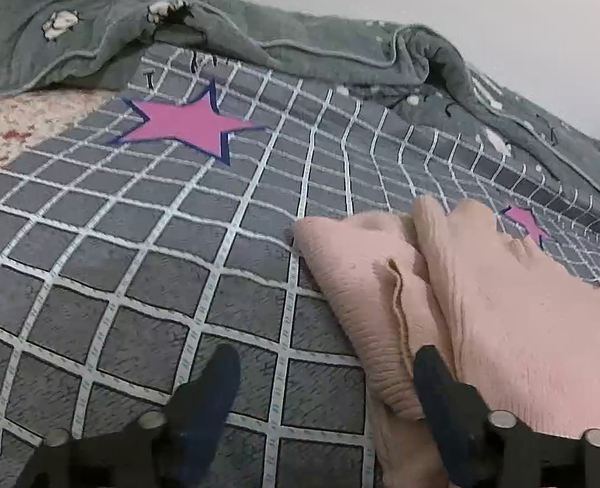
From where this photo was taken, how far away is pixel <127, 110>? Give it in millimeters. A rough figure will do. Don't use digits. three hundred forty millimetres
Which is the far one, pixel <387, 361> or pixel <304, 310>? pixel <304, 310>
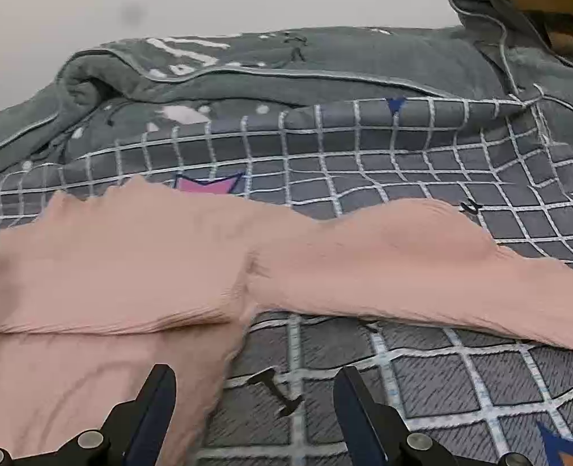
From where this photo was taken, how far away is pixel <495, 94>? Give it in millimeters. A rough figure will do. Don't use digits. three hundred seventy-eight millimetres
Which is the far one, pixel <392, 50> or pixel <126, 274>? pixel <392, 50>
